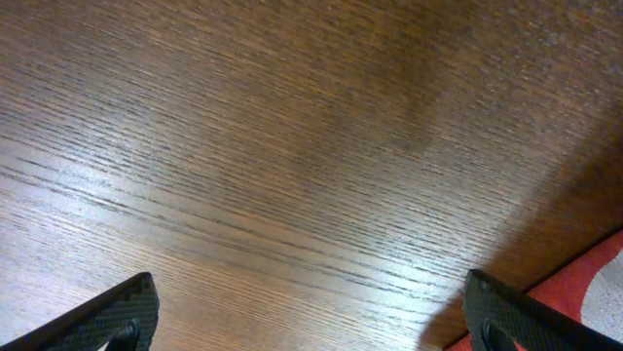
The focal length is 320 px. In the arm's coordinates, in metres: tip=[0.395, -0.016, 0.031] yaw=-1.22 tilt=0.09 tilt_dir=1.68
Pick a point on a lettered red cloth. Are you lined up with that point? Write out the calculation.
Lettered red cloth: at (580, 292)
Going straight down, the gripper lands at: (318, 217)
Gap right in the picture ~ 0.104 m
Gap up in the picture ~ -0.021 m
Picture right, in the arm's axes = (cos(yaw), sin(yaw)) = (cos(-1.22), sin(-1.22)) = (0.344, -0.939)
Picture up, in the arm's axes = (-sin(yaw), cos(yaw)) = (0.939, 0.344)
Move = gap right * picture right + gap up * picture up = 0.104 * (0.344, -0.939) + (-0.021) * (0.939, 0.344) = (0.016, -0.105) m
New position = tip + move = (0.395, -0.016) + (0.016, -0.105) = (0.411, -0.121) m
Length of the move = sqrt(0.016**2 + (-0.105)**2) = 0.106 m
Lined up (within 0.02 m)? 0.106 >= 0.02, so no
